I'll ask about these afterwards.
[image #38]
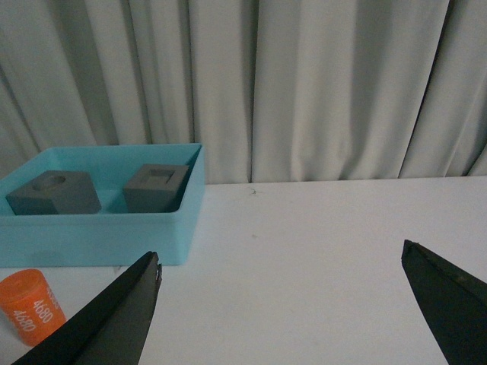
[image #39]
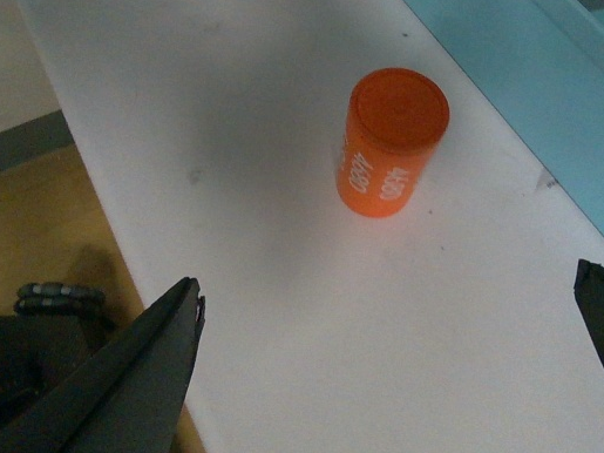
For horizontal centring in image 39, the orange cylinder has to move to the left.
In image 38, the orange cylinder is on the left.
